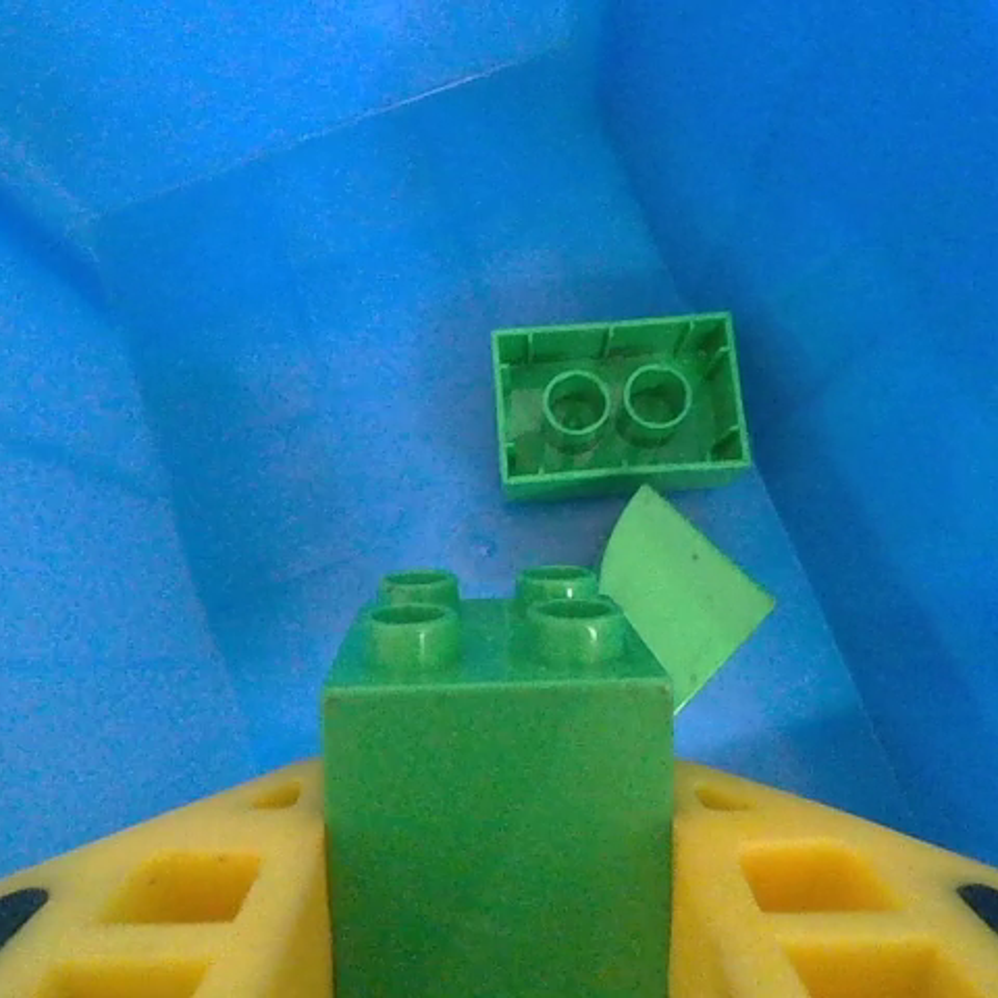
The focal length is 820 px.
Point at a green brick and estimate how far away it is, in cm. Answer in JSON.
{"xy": [500, 732], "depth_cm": 7.1}
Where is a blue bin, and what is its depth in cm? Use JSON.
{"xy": [167, 271], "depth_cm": 19.4}
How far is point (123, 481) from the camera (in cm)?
16.4
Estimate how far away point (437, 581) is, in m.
0.10
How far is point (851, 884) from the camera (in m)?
0.07
